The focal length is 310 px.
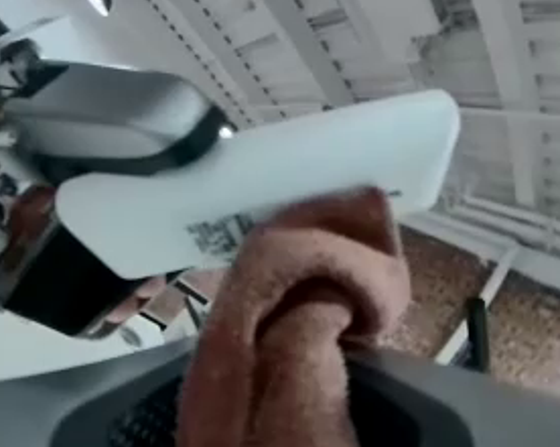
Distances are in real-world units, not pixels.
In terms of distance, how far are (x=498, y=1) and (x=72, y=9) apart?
6.148 m

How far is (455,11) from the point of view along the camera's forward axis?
154.4 centimetres

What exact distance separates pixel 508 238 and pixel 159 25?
633.0 centimetres

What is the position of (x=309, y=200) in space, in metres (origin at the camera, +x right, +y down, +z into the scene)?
(0.008, -0.006, 0.084)

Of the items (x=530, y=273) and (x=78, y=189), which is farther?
(x=530, y=273)

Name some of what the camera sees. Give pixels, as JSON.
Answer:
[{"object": "cloth", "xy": [274, 374]}]

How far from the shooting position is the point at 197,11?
3.728m

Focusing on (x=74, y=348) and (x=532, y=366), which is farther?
(x=532, y=366)

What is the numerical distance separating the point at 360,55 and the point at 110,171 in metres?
3.048

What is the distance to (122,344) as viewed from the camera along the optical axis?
0.462 metres

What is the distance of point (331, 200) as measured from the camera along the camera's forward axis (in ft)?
0.274

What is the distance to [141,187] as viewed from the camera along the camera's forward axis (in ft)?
0.266

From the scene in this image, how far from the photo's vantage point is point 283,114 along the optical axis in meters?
4.896

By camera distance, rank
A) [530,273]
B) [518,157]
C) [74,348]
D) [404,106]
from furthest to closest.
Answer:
1. [530,273]
2. [518,157]
3. [74,348]
4. [404,106]

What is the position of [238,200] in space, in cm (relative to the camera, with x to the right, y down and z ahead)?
(-1.1, -0.6, 8.2)

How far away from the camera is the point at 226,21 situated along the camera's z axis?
3.631 meters

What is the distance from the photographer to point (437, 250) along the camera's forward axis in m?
2.947

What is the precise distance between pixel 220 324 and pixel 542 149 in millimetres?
2747
